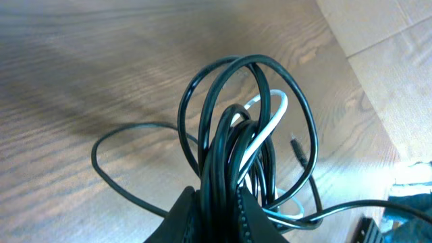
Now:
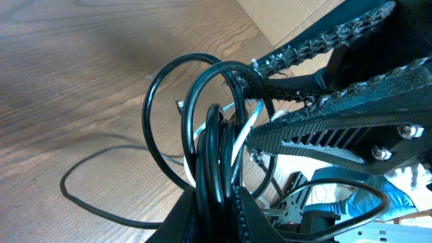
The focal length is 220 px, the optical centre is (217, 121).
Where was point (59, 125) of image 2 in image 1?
[118, 143]
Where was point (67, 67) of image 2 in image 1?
[131, 63]
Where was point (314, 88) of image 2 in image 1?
moved
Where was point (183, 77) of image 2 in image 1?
[258, 88]
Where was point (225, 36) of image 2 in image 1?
[301, 39]
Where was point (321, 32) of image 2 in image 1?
moved
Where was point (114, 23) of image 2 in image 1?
[188, 9]
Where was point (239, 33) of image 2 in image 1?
[314, 37]
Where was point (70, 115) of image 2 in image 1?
[131, 131]
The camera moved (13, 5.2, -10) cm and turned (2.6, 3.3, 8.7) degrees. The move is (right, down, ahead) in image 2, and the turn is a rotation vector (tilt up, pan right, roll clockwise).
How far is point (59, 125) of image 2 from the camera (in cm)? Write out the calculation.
In image 1: (118, 143)
Lens distortion: small
Corrected for the turn = (118, 143) rotated by (-2.6, -3.3, -8.7) degrees = (107, 170)
Disparity in x = 107 - 59 = 48 px
Pixels from centre = 107 - 217 = -110 px
Depth = (focal length × move right - pixels from centre × move ahead) / disparity = (220 × 13 - (-110) × (-10)) / 48 = (2860 - 1100) / 48 = 1760 / 48 = 36.7 cm
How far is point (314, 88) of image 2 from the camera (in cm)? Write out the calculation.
In image 1: it moved, so can't triangulate
Depth by eye ≈ 14.0 cm
